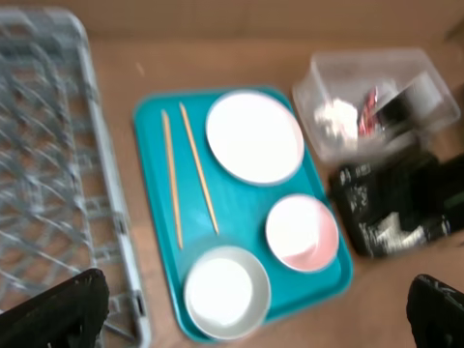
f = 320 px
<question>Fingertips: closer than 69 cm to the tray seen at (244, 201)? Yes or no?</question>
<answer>Yes.</answer>
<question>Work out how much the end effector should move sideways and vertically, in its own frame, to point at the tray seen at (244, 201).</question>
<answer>2.5 cm to the left; 20.8 cm down.</answer>
